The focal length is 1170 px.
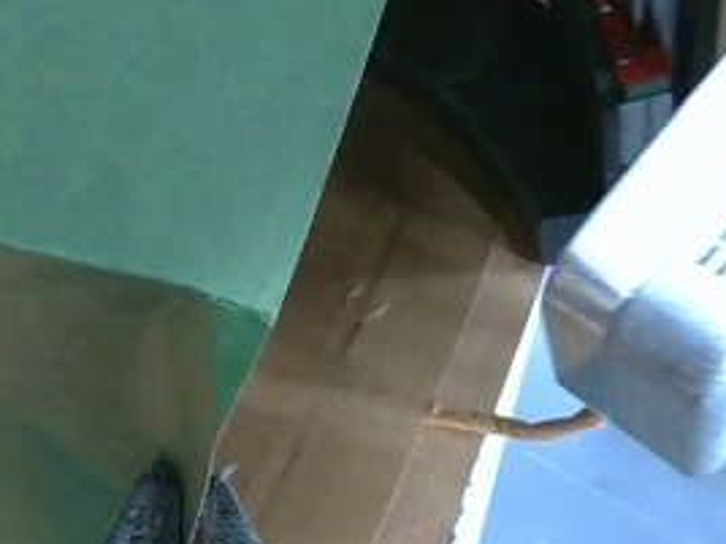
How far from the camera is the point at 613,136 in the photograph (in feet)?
0.652

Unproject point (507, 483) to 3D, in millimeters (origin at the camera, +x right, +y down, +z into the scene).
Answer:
(55, 84, 472)

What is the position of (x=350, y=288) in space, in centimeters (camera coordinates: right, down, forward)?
(-0.3, 0.3, 23.0)

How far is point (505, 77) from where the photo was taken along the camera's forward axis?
23.3 centimetres

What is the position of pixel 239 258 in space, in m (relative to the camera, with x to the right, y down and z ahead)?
(-0.012, -0.001, 0.109)

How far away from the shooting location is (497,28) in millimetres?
237

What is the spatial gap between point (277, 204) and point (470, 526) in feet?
1.185

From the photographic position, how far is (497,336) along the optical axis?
0.225 metres

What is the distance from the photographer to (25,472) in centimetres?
15.1

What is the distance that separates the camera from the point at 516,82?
232 mm

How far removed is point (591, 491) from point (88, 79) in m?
0.418

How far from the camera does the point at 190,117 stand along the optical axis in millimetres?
113

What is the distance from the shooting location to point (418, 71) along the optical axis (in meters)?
0.233

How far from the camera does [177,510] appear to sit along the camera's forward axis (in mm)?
124

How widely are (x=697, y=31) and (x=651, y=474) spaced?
1.239 ft

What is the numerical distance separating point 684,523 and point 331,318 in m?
0.349

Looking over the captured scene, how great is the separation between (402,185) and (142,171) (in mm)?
129
